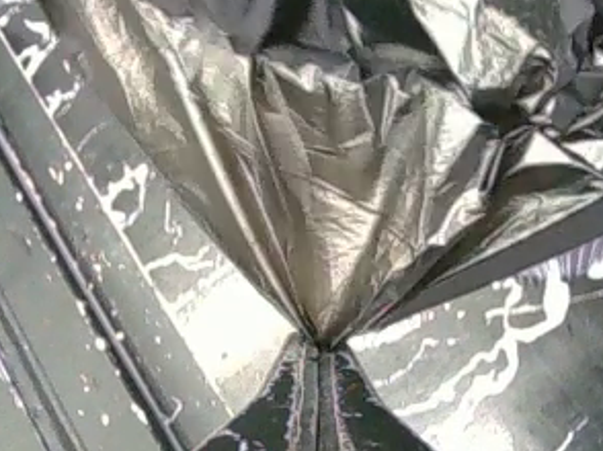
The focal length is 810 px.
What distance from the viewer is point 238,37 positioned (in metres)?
0.13

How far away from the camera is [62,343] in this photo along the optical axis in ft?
1.56

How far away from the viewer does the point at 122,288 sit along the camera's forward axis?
0.48 meters

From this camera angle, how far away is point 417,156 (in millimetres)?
132

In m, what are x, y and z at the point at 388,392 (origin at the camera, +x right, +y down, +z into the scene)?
(0.045, 0.086, 0.407)

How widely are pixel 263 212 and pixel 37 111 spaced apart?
1.406 ft

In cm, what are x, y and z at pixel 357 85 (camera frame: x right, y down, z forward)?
(0.9, -2.3, 13.2)

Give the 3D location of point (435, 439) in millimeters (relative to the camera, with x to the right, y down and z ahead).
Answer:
(67, 107, 394)

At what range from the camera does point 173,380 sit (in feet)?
1.49

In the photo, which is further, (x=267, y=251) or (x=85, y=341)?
(x=85, y=341)

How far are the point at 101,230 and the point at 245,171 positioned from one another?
37.3 cm

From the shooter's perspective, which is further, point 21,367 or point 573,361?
point 21,367

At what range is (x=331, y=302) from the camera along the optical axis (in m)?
0.13

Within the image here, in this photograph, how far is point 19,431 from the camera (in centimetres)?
46.8

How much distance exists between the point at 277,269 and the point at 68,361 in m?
0.37

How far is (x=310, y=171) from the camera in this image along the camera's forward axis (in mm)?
133

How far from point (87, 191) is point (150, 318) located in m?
0.09

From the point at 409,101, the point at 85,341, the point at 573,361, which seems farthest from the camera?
the point at 85,341

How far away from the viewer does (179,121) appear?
13.6 centimetres

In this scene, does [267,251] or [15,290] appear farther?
[15,290]

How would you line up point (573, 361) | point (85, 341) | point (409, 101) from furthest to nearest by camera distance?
point (85, 341) → point (573, 361) → point (409, 101)

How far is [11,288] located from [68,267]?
3.9cm

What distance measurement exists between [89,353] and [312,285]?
36.2 cm
